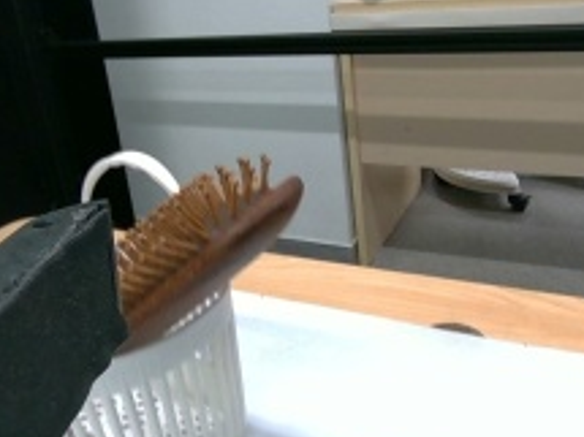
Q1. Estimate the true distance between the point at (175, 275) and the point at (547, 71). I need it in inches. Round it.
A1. 48 in

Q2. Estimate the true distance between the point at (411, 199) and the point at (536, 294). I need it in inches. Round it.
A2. 62 in

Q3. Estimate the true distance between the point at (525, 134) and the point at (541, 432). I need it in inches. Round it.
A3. 45 in

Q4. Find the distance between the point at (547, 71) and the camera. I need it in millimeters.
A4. 1239 mm

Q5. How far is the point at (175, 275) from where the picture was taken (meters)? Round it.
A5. 0.23 m

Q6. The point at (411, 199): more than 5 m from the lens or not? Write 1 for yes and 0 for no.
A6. 0

